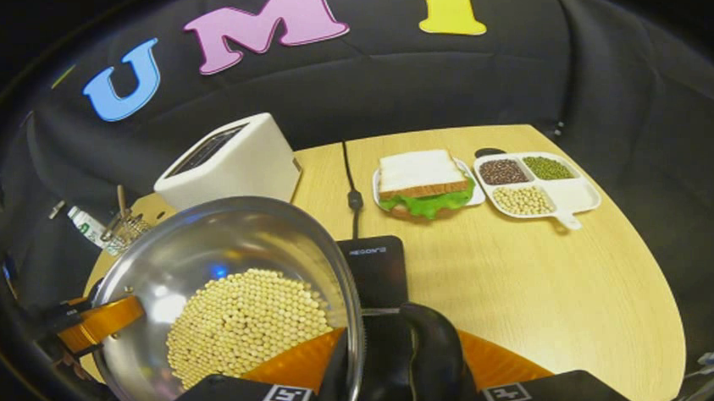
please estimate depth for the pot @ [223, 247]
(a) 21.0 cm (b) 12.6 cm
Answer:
a
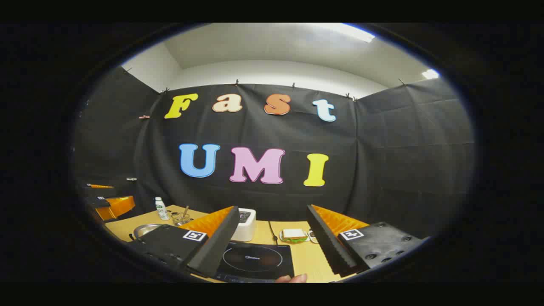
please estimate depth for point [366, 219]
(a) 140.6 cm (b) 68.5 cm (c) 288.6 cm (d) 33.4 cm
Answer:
b
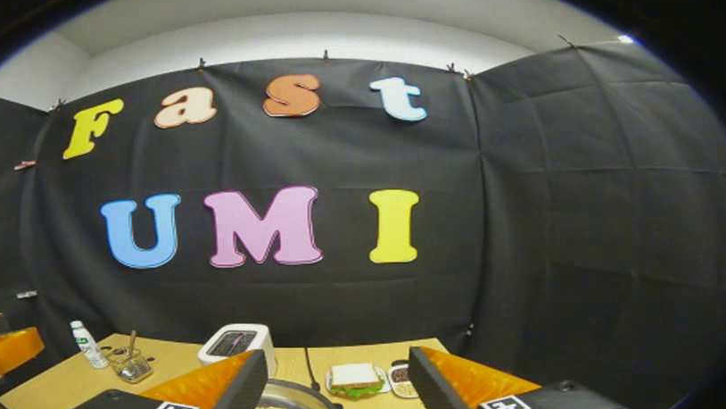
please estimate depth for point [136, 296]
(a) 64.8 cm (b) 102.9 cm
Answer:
a
